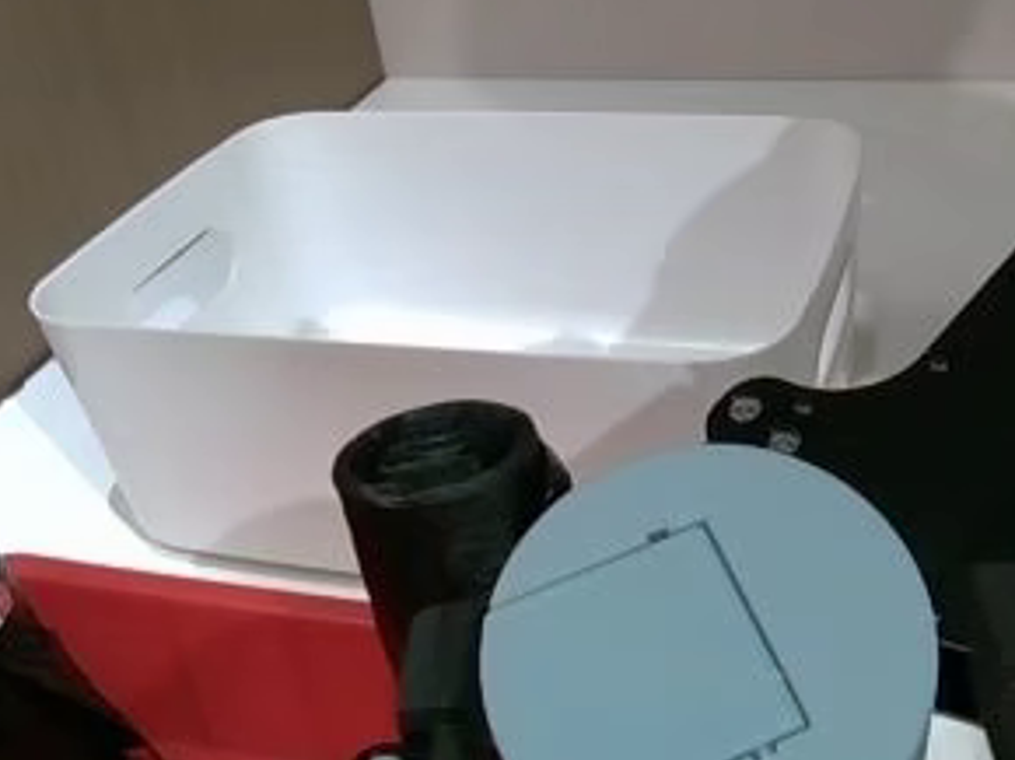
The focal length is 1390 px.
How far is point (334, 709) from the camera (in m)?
0.421
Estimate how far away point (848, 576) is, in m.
0.155
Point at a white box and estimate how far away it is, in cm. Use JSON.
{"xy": [341, 271], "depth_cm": 68.0}
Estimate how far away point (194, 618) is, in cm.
42.1
